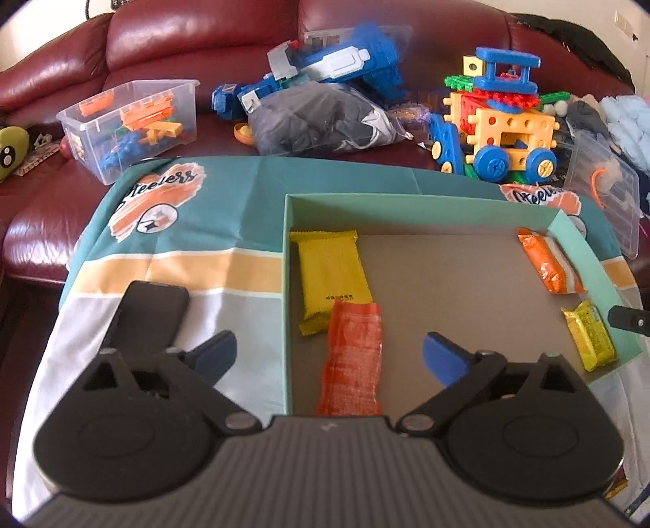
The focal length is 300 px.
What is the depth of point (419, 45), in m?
0.715
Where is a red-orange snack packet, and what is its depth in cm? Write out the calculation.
Location: (352, 361)
Edge pixels: (327, 357), (381, 358)
Size in the image = √((381 - 327)² + (358 - 357)²) = 54 px
True size ≈ 4.2 cm
Depth = focal length · true size / size in the image = 300 · 4.2 / 54 = 23.3 cm
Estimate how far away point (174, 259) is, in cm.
30.0
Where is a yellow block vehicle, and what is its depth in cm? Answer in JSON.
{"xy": [500, 130], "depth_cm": 44.0}
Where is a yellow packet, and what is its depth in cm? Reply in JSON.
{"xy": [331, 271], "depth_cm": 27.6}
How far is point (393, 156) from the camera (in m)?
0.556
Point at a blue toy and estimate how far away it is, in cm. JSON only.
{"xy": [325, 68], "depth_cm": 58.5}
